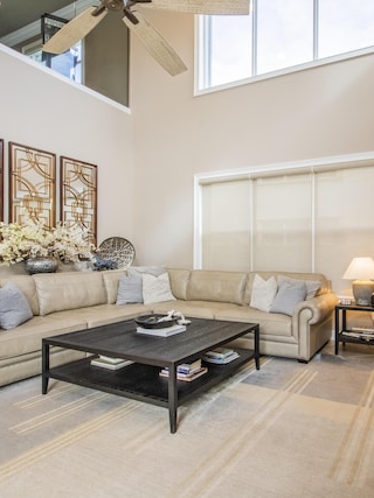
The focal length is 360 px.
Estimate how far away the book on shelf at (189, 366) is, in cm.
257.2
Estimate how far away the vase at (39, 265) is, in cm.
393.9
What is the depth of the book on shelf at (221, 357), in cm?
286.9
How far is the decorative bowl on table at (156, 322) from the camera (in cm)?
283.6
